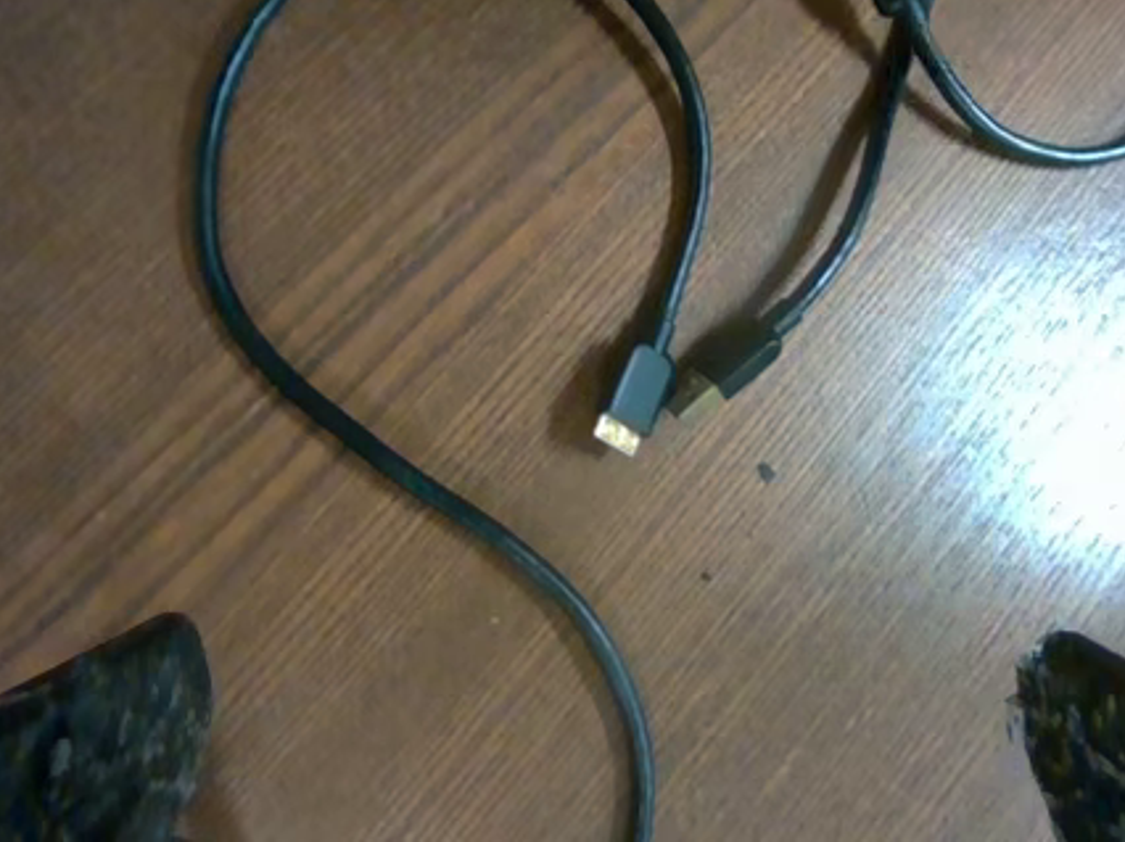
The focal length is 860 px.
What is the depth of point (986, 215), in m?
0.243
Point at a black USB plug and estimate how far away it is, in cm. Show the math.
Pixel: (624, 428)
Edge pixels: (615, 446), (661, 354)
Span in pixels = sqrt((661 - 615)^2 + (446 - 354)^2) = 103 px
Real span ≈ 2.6 cm
Depth = focal length * real span / span in pixels = 860 * 2.6 / 103 = 21.7 cm
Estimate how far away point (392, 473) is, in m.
0.205
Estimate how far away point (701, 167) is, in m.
0.228
